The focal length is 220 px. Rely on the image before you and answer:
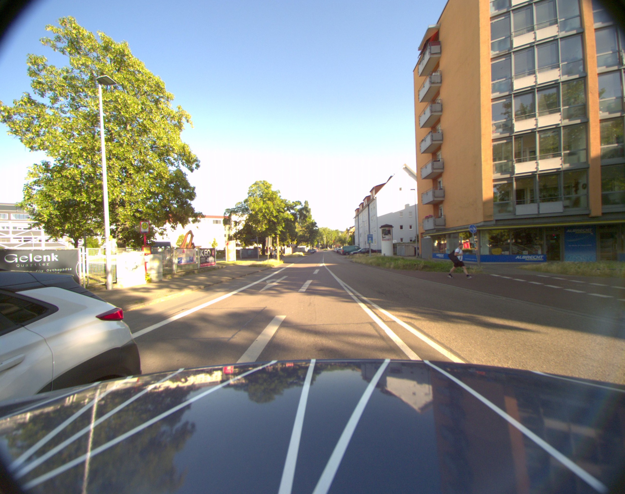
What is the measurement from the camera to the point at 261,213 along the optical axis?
2344 centimetres

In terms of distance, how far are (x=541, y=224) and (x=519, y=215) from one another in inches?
47.8

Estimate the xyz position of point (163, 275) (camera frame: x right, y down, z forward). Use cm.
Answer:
(-866, 148, 1267)

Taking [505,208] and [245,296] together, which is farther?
[505,208]

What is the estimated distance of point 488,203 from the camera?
595 inches

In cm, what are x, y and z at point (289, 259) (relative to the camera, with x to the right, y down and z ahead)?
(-381, 156, 3505)

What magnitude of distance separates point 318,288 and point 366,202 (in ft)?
179

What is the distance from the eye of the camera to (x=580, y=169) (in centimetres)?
1335

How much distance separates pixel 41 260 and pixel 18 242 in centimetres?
9405

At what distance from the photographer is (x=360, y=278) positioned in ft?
40.1

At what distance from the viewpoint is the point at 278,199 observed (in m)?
25.1

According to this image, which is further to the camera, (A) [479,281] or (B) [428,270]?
(B) [428,270]

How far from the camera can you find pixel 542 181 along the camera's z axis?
15088mm

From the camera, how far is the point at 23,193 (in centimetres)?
1090

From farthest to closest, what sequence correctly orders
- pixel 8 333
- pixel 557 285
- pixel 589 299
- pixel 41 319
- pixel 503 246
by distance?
1. pixel 503 246
2. pixel 557 285
3. pixel 589 299
4. pixel 41 319
5. pixel 8 333

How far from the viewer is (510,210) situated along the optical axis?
51.6ft

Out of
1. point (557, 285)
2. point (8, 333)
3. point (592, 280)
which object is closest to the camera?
point (8, 333)

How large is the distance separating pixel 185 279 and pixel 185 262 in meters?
2.02

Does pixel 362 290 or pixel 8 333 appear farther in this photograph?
pixel 362 290

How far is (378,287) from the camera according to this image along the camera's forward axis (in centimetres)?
931

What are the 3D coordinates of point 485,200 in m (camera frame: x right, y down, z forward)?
(11.90, -3.37, 15.15)

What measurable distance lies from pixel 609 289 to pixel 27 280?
65.5 ft

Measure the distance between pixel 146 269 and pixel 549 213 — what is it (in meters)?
23.8
